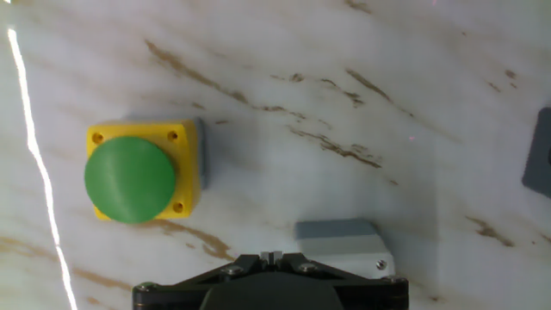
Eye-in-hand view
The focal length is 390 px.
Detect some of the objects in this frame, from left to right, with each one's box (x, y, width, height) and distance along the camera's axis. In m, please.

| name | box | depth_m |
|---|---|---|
| dark grey plastic part | [194, 117, 14, 72] | 0.332 |
| dark grey plastic part | [294, 219, 82, 20] | 0.340 |

